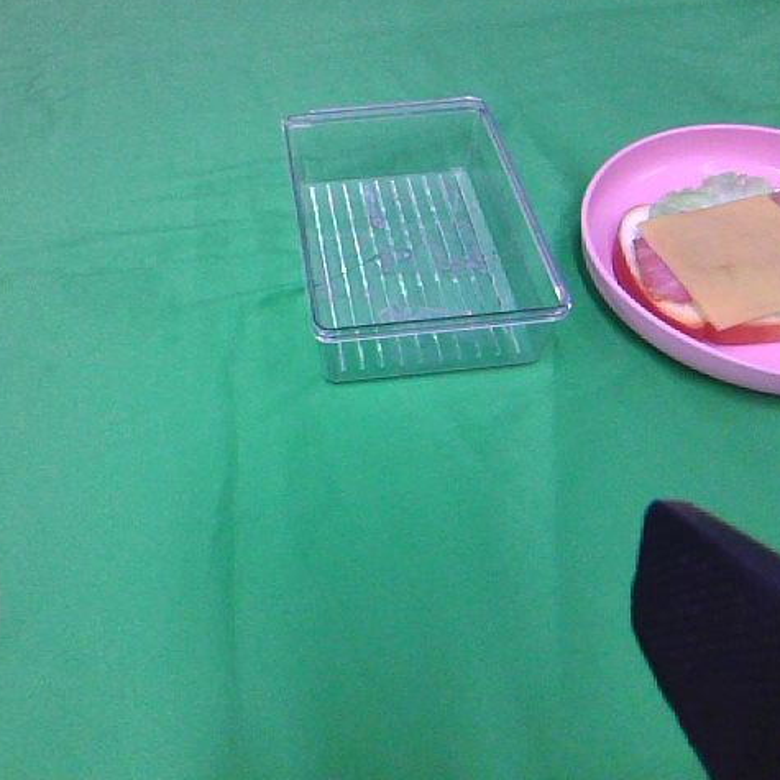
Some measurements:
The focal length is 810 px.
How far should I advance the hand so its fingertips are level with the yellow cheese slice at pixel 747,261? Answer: 337 mm from the fingertips.
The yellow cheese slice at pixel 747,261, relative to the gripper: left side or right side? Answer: right
